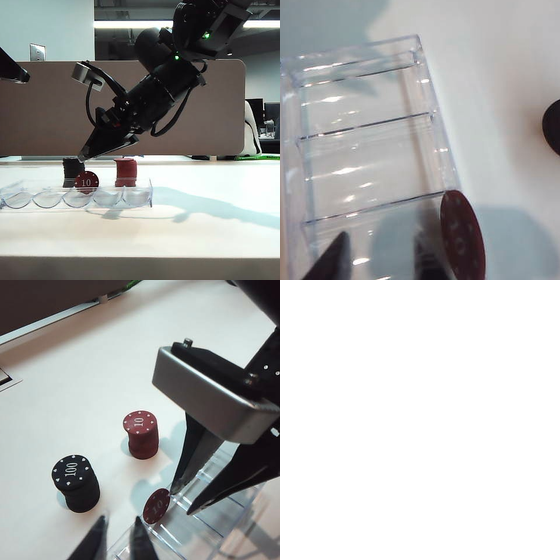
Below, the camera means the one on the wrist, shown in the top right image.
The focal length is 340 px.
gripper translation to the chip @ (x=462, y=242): right 2.8 cm, down 3.9 cm and forward 2.6 cm
